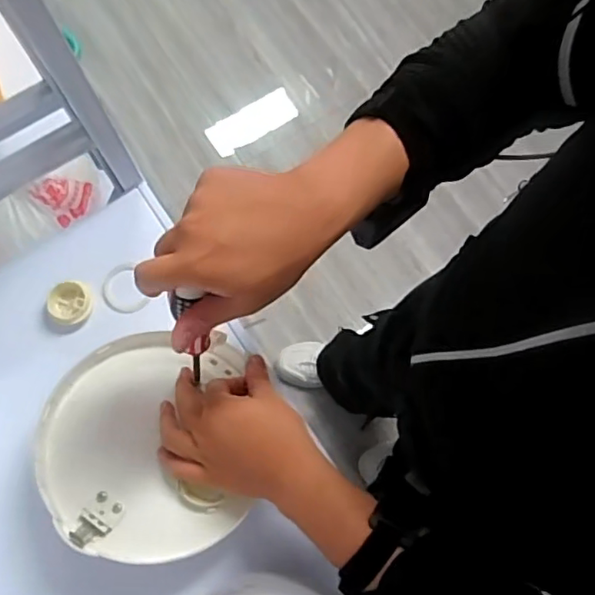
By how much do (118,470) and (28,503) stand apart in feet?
0.551

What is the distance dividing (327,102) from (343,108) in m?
0.054

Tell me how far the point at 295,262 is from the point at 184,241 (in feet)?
0.241

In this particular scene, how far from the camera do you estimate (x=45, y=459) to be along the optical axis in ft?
1.694

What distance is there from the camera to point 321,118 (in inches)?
73.36

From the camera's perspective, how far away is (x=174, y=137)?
190.5 cm

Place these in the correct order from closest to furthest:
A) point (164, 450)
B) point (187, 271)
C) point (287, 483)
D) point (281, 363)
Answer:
point (187, 271), point (287, 483), point (164, 450), point (281, 363)

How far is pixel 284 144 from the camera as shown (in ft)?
6.005

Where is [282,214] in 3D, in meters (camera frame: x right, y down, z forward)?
(-0.010, -0.054, 0.380)

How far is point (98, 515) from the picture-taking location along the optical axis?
508 millimetres

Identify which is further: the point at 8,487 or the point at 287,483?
the point at 8,487

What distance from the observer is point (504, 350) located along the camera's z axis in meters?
0.351

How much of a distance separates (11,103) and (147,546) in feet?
1.456

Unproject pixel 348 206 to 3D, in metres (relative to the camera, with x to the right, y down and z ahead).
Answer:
(0.034, -0.061, 0.393)

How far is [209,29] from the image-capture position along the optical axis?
2057 mm

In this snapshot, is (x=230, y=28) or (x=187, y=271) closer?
(x=187, y=271)

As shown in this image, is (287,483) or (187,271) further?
(287,483)

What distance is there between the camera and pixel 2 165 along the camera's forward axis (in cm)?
57.9

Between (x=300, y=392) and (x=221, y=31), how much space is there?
1312mm

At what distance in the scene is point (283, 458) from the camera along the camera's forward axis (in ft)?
1.533

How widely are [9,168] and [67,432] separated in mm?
264

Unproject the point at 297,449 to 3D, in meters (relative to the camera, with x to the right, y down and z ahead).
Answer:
(0.000, 0.122, 0.474)

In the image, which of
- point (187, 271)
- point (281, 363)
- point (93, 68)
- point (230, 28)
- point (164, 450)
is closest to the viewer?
point (187, 271)
